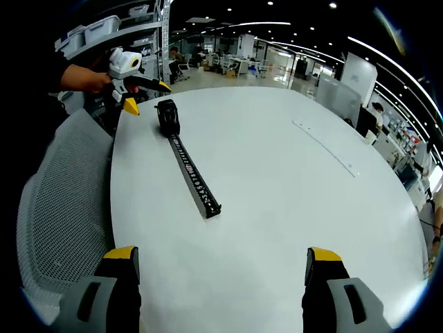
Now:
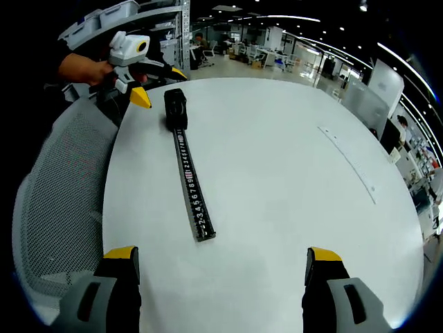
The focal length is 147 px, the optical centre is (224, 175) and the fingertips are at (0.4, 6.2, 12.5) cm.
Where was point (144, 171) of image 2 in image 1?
[147, 170]
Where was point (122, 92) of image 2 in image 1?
[117, 102]
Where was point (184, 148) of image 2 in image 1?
[181, 149]
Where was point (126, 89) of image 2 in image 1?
[120, 99]
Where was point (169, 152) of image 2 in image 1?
[167, 155]
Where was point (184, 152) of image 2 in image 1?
[181, 153]
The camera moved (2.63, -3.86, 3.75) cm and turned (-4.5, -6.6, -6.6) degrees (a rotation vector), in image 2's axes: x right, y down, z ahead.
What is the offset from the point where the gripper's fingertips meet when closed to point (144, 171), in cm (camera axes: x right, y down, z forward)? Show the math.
Same point in image 1: (147, 170)
Lens distortion: large, but it has little effect on this depth
Without the rotation = (147, 170) rotated by (4.5, 6.6, 6.6) degrees = (169, 151)
Shift in x = 169 - 144 = 25 px
Pixels from centre = 169 - 224 = -55 px
Depth = (focal length * move right - pixels from centre * move ahead) / shift = (147 * 2.63 - (-55) * 3.75) / 25 = (386.61 - (-206.25)) / 25 = 592.86 / 25 = 23.7 cm
Right of the camera ~ -14.4 cm
Down from the camera ~ -0.8 cm
From the fingertips = (right, down, depth) - fingertips = (-14.4, -0.8, 23.7) - (0.4, 6.2, 12.5) = (-14.8, -7.0, 11.2) cm
If I closed now, would that point be between the fingertips? no
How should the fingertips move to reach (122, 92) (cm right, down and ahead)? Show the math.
Same point in image 1: (117, 102)
Lens distortion: too large to triangulate
Depth by eye ~ 16.8 cm
Right of the camera ~ -16.6 cm
Down from the camera ~ -13.6 cm
From the fingertips = (right, down, depth) - fingertips = (-16.6, -13.6, 16.8) - (0.4, 6.2, 12.5) = (-17.0, -19.8, 4.3) cm
If I closed now, would that point be between the fingertips? no
